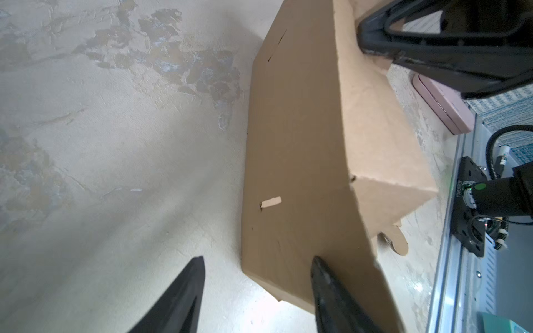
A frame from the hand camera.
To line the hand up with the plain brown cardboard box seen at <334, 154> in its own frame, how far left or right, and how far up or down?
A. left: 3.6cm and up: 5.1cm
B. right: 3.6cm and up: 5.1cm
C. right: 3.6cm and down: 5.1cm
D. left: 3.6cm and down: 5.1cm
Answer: B
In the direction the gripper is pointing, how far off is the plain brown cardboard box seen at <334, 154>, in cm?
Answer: 1.8cm.
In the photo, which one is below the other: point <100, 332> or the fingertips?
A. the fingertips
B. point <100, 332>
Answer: B
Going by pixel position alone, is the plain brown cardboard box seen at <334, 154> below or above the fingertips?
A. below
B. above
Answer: B
